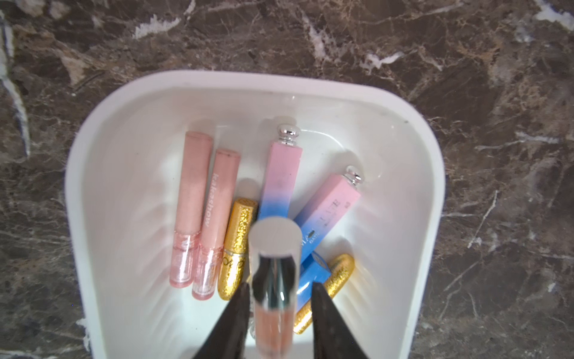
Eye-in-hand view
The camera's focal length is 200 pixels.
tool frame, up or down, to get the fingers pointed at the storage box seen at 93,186 Up.
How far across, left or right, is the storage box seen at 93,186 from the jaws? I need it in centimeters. 7.7 cm to the left.
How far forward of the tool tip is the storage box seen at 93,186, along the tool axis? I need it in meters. ~0.010 m.
